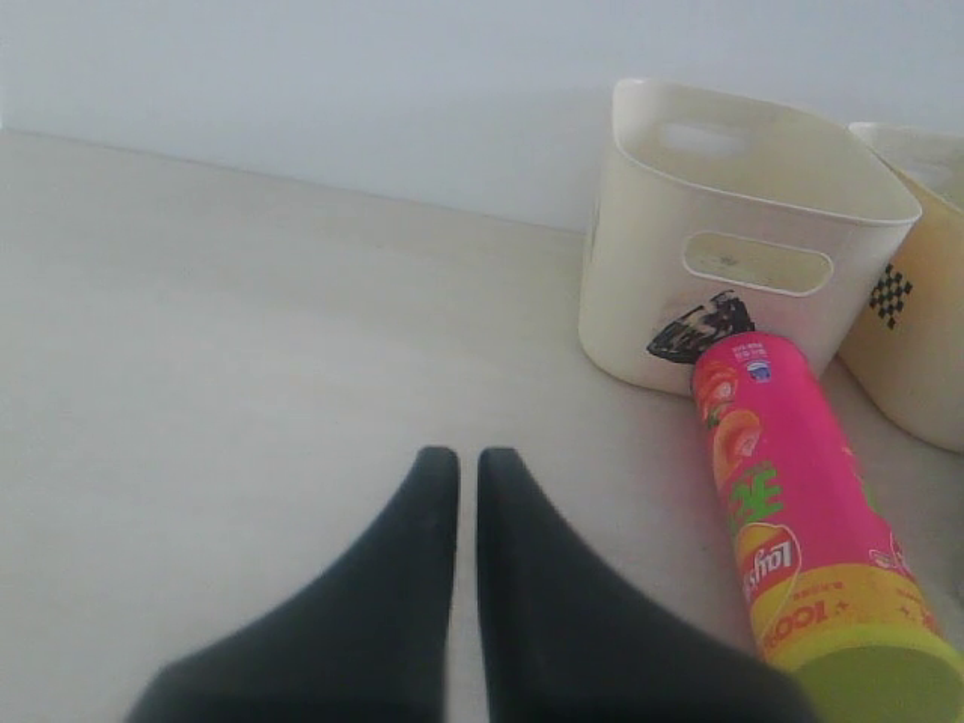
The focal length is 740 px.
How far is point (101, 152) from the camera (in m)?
0.656
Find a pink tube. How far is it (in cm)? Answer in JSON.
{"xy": [791, 505], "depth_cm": 32.2}
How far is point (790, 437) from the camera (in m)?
0.353
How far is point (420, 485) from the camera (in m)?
0.100
